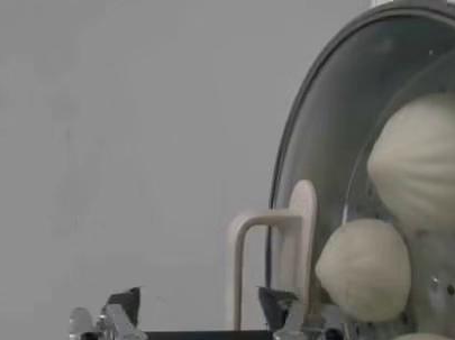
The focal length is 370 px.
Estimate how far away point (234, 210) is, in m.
0.52
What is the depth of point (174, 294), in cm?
53.8
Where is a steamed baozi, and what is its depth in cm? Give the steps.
Position in the image: (363, 263)
Endpoints: (363, 219), (363, 320)
Size in the image = 320 - 219 = 101 px
Real size ≈ 7.4 cm
Distance = focal length * real size / size in the image = 370 * 7.4 / 101 = 27.1 cm
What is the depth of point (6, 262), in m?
0.53
